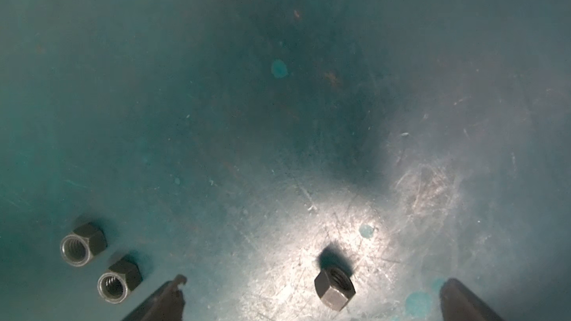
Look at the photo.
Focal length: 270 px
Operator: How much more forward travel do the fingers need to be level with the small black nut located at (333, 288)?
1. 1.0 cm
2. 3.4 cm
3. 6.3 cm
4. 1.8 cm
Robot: 2
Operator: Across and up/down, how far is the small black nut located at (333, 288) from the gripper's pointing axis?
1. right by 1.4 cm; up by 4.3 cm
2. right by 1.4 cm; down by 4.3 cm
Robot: 2
